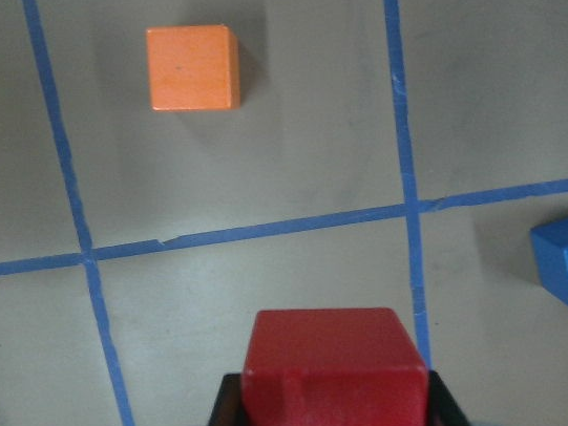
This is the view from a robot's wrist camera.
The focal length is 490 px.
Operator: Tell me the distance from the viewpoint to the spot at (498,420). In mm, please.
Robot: 394 mm
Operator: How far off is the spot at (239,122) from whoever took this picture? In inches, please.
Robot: 13.7 in
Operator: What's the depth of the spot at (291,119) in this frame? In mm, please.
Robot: 347 mm
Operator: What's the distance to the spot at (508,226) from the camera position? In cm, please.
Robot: 36.0 cm
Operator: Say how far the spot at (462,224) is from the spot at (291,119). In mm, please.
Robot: 148 mm
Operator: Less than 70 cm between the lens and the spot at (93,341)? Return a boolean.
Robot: true
